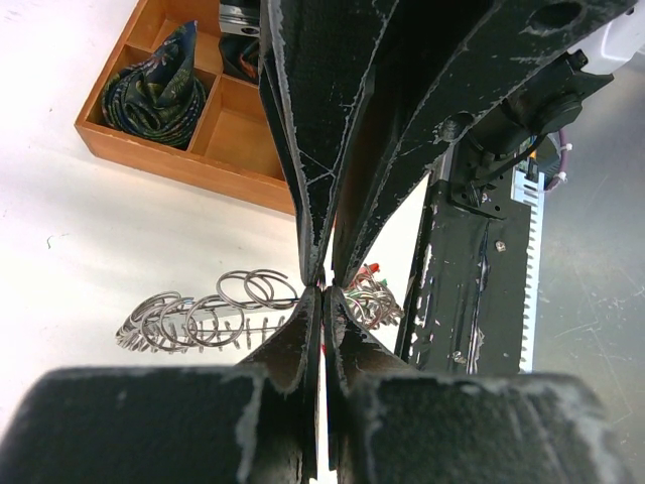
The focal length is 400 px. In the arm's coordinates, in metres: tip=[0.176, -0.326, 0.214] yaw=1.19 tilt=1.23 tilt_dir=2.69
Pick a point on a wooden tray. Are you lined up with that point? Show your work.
Wooden tray: at (220, 165)
Where the gripper would land if lowered vertically: (278, 342)
Offset right in the picture ≈ -0.056 m
Offset up in the picture ≈ 0.134 m
Picture right, in the arm's axes = (cos(yaw), sin(yaw)) = (cos(1.19), sin(1.19)) = (0.372, 0.928)
Picture up, in the arm's axes = (-sin(yaw), cos(yaw)) = (-0.928, 0.372)
Move = offset right × picture right + offset up × picture up = -0.056 × (0.372, 0.928) + 0.134 × (-0.928, 0.372) = (-0.145, -0.002) m
New position = tip + move = (0.176, -0.326) + (-0.145, -0.002) = (0.031, -0.328) m
Length of the move = √((-0.145)² + (-0.002)²) = 0.145 m
Lined up (within 0.02 m)? 0.145 ≥ 0.02, so no
